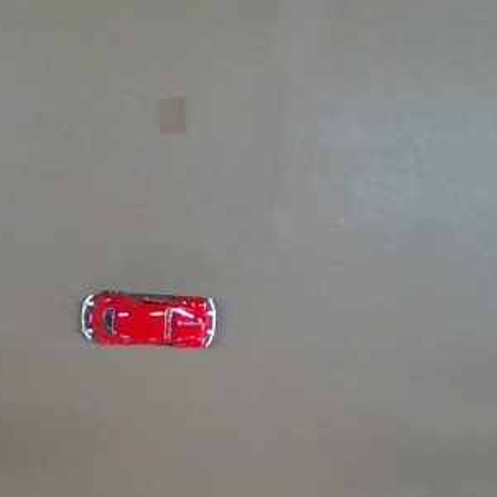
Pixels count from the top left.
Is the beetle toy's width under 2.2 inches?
Yes.
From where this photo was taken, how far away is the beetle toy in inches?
Roughly 21.6 inches.
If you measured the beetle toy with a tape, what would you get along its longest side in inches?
Roughly 4.8 inches.
